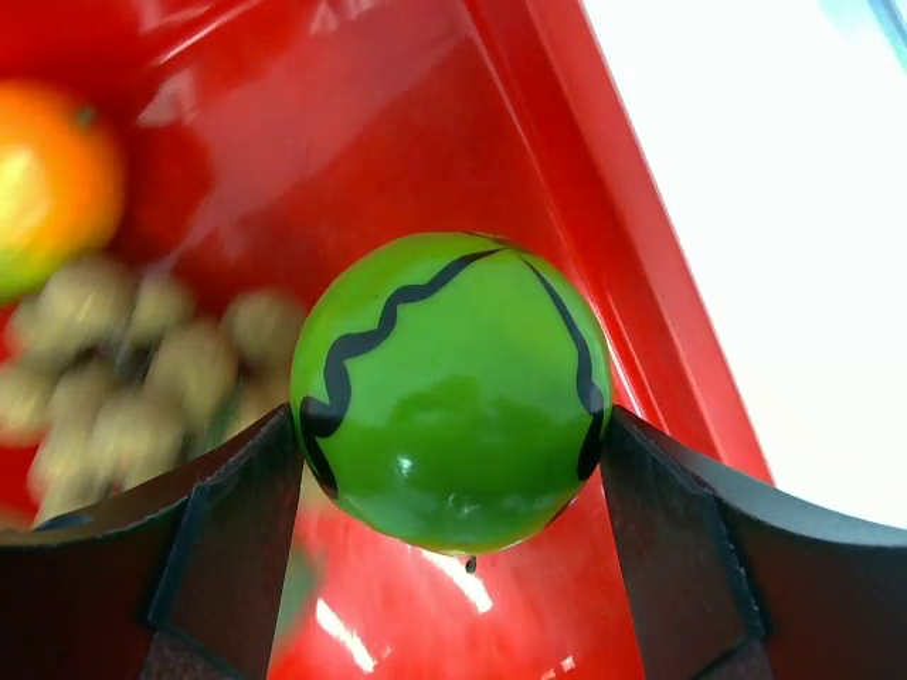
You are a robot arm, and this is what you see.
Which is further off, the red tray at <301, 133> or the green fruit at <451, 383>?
The red tray, by depth.

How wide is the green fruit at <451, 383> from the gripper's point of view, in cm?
Maybe 7.0 cm.

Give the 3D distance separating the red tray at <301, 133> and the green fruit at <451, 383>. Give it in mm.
Best guess: 171 mm.

